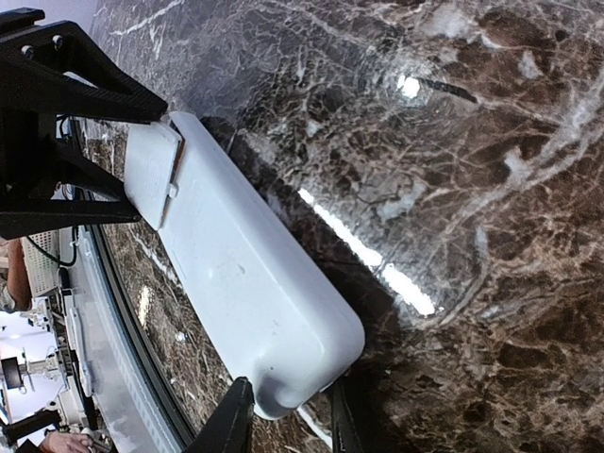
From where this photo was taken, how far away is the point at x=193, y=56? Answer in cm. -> 15.1 cm or so.
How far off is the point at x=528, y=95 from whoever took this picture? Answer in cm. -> Estimated at 5.4 cm.
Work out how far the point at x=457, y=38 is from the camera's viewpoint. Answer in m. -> 0.063 m.
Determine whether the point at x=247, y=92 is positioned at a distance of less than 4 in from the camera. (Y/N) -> N.
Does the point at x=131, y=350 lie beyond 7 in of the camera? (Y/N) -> Y.
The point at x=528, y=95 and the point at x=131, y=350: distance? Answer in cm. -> They're about 32.8 cm apart.
